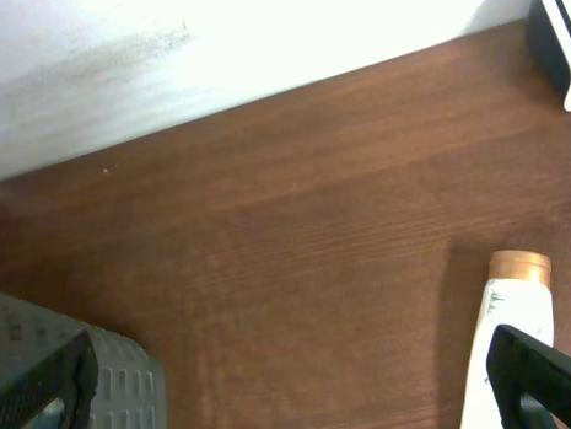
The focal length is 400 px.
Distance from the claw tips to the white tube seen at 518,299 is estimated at 30.4 cm.
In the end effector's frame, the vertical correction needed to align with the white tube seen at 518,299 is 14.1 cm down.
